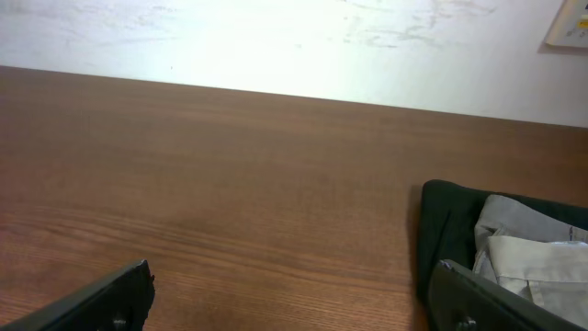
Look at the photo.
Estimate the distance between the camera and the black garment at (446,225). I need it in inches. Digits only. 12.3
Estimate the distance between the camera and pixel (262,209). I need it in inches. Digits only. 13.7
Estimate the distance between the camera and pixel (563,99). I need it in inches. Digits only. 21.7
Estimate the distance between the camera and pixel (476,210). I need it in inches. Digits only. 12.9
